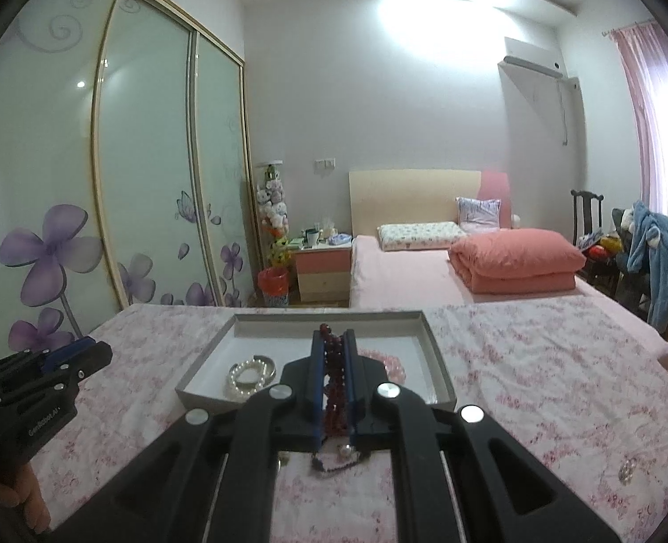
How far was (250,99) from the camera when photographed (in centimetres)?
208.2

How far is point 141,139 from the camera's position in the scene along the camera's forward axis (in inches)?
38.38

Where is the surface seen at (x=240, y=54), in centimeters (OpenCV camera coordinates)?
(-87.0, -201.4, 181.9)

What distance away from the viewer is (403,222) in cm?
226.1

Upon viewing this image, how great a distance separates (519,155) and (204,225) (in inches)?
109.31

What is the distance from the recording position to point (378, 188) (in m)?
2.210

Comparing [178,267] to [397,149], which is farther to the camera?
[397,149]

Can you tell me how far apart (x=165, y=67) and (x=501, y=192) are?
275.0 centimetres

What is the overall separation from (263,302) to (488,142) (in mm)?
2541

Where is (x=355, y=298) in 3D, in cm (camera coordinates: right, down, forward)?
(10.3, 12.9, 131.7)

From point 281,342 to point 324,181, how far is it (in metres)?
2.064

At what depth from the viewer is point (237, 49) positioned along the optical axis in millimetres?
1757

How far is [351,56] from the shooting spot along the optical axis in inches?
74.36

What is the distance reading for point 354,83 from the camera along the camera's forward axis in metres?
1.983

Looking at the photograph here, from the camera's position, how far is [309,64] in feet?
6.383

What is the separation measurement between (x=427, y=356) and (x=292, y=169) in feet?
7.317

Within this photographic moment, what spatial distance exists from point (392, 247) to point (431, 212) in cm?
62.4

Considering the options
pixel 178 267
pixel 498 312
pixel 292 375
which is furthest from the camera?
pixel 178 267

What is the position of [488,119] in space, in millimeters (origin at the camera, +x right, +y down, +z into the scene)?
(1438, -1410, 1944)

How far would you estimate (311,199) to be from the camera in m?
2.345

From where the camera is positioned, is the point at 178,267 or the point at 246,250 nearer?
the point at 178,267

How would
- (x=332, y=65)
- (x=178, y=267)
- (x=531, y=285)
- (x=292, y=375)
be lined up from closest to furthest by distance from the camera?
(x=292, y=375), (x=531, y=285), (x=178, y=267), (x=332, y=65)

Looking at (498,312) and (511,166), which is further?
(511,166)
